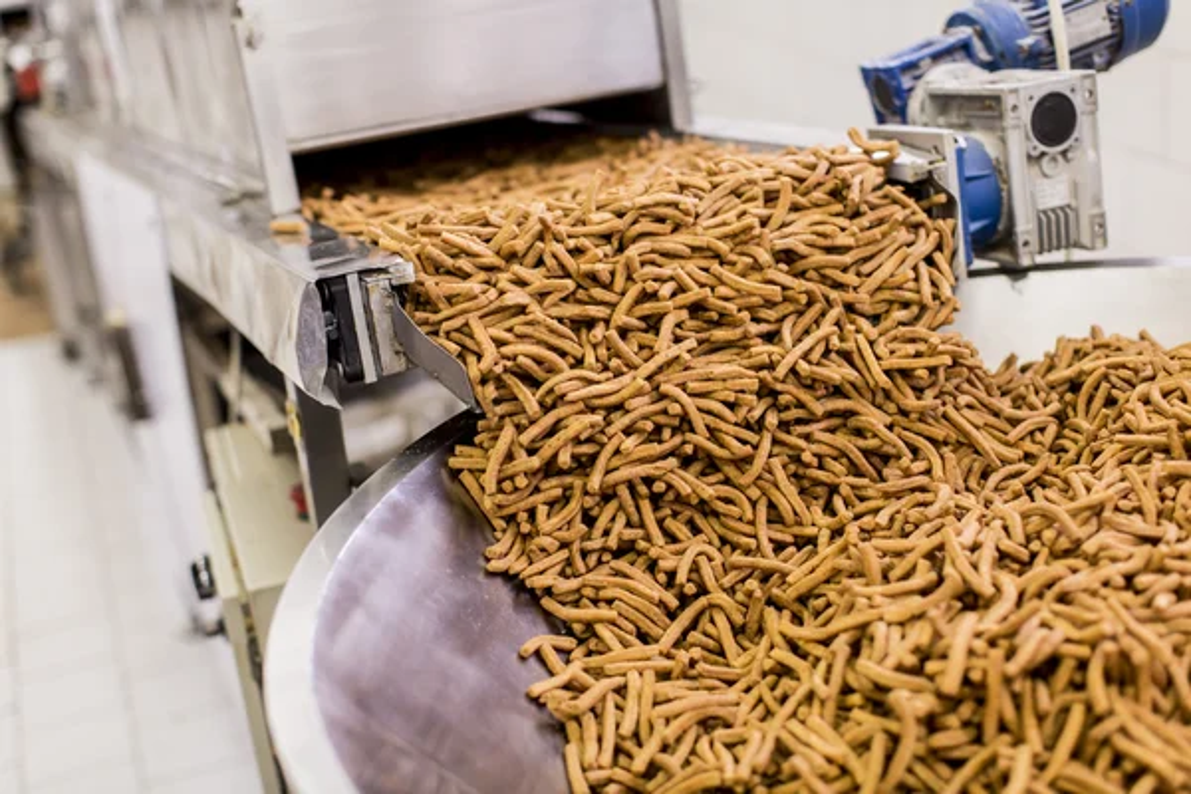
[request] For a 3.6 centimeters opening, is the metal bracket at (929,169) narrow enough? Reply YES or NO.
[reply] NO
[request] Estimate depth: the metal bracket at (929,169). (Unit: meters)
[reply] roughly 1.514 meters
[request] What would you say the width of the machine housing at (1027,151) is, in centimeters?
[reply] roughly 15.6 centimeters
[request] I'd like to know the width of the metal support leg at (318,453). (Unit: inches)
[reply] roughly 1.7 inches
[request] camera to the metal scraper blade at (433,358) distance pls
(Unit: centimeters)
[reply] roughly 138.9 centimeters
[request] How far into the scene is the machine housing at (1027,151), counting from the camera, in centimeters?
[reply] roughly 160.8 centimeters
